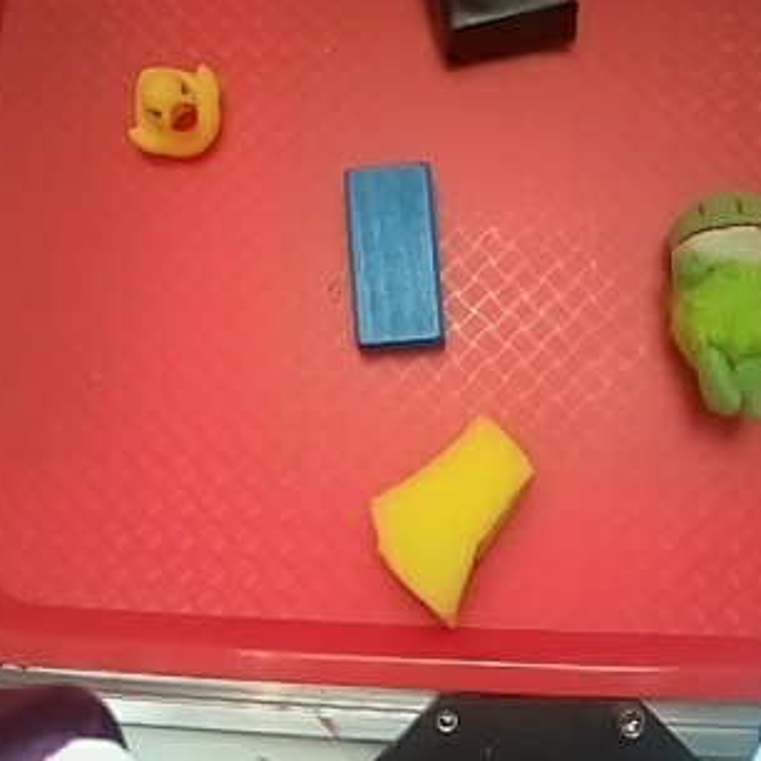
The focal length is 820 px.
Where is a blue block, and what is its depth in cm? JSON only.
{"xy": [396, 257], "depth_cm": 28.2}
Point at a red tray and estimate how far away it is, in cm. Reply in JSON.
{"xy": [486, 578], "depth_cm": 28.0}
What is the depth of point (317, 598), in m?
0.284
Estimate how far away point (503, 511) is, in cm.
26.7
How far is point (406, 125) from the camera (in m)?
0.299
